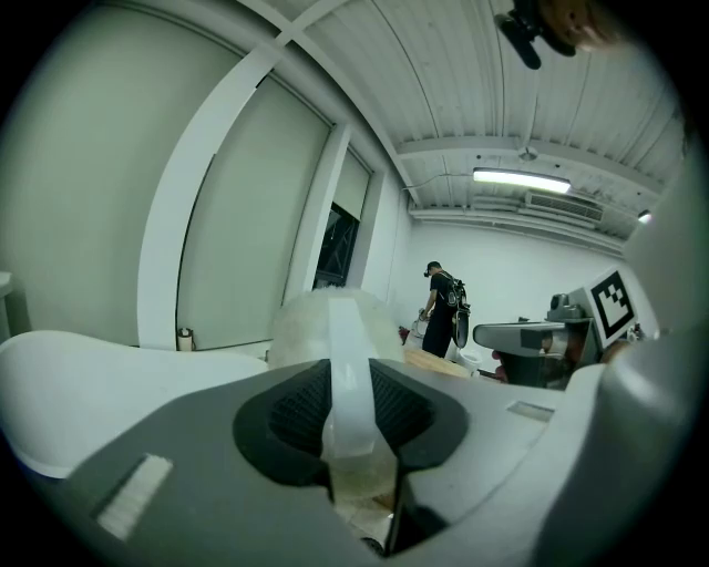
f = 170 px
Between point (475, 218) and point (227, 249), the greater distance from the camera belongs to point (475, 218).
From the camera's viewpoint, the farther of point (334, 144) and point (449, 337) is point (449, 337).
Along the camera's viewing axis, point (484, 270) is 2.56 m out.
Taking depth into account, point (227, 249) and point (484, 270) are 3.59 m apart.
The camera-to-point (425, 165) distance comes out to 2.14 m.
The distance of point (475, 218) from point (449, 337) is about 2.04 m.
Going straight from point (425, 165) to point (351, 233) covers 1.61 m.
